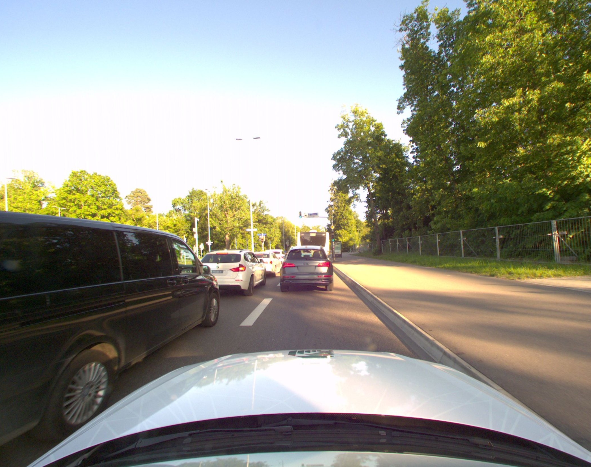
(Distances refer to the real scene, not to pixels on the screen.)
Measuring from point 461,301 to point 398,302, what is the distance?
53.2 inches

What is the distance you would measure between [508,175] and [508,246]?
426 cm

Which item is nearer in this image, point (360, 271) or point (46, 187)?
point (360, 271)

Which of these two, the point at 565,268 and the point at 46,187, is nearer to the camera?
the point at 565,268

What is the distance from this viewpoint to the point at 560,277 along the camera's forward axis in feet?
27.6

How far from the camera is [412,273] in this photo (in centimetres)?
1234

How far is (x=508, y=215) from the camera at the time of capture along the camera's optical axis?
15833 millimetres

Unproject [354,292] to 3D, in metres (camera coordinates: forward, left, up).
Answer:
(9.05, -2.00, -1.98)

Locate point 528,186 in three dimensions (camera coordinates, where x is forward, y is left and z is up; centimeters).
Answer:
(1283, -1120, 224)

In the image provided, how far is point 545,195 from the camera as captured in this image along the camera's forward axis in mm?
12971

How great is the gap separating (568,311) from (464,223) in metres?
16.6

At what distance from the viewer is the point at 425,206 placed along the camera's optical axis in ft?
93.5

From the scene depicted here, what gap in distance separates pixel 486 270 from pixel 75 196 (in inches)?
2962

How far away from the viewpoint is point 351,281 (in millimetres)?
11509

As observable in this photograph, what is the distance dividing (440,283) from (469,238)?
517 inches

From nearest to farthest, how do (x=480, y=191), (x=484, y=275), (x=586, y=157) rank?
(x=484, y=275)
(x=586, y=157)
(x=480, y=191)

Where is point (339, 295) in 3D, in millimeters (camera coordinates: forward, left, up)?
(8609, -1406, -1961)

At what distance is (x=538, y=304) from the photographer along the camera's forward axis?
17.3ft

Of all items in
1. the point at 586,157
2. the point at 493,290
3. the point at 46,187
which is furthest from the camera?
the point at 46,187

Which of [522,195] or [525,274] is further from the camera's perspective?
[522,195]

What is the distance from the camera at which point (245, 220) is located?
211 ft

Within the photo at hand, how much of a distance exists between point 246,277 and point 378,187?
28.5 m

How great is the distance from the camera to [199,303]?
4.88 meters
